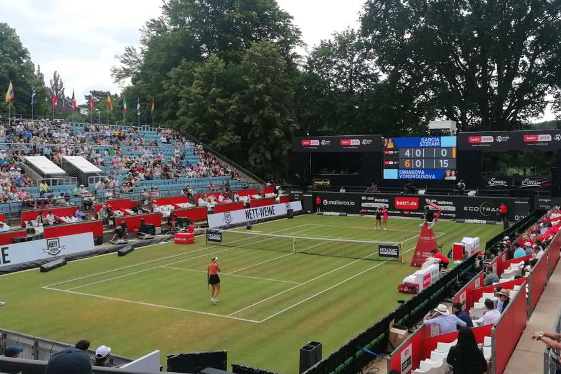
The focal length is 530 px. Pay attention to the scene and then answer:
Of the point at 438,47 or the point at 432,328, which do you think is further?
the point at 438,47

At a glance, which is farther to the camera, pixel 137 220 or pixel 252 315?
pixel 137 220

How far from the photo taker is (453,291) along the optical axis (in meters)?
19.7

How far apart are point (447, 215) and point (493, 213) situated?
3.67 m

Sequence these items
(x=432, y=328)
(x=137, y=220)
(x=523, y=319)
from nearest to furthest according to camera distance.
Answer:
(x=432, y=328), (x=523, y=319), (x=137, y=220)

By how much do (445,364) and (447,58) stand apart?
57.0 m

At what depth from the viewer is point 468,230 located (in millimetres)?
37562

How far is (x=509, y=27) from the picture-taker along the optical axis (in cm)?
5741

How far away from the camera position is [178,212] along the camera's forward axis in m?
39.5

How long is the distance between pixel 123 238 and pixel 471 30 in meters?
43.0

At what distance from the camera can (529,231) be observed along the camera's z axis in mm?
28188

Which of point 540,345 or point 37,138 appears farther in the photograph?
point 37,138

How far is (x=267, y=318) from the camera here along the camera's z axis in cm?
1767

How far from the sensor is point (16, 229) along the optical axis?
2942cm

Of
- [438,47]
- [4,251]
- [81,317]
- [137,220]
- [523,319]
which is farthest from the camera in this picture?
[438,47]

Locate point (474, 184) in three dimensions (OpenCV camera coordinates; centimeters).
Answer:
(1724, -25, 4712)

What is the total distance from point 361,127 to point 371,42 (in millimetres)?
10540

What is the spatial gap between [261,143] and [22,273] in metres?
37.7

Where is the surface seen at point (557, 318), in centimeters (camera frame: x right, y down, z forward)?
(558, 266, 1070)

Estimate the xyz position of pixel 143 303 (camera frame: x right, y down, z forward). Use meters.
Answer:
(-5.12, 4.33, 19.75)

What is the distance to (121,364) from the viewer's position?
1188cm

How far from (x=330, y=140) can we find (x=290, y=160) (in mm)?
10348

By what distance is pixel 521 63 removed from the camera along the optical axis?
61625 millimetres
